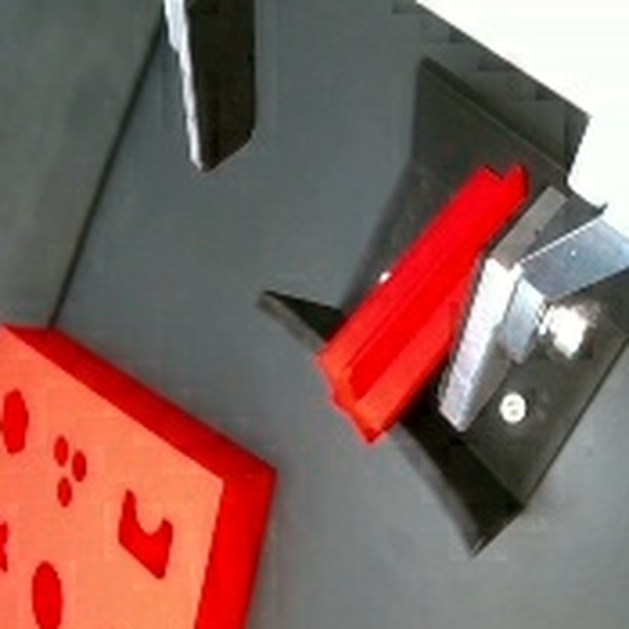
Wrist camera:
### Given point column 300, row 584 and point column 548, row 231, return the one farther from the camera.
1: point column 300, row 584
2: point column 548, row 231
1

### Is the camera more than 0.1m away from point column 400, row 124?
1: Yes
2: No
1

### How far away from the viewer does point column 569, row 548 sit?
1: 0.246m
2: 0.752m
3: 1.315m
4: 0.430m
1

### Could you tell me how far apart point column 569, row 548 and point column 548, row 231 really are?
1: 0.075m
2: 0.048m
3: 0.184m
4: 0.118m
3

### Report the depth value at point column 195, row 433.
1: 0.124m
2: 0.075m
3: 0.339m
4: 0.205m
3

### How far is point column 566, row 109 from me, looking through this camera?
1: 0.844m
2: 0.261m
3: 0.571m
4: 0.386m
2

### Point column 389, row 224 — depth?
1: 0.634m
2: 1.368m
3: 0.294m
3

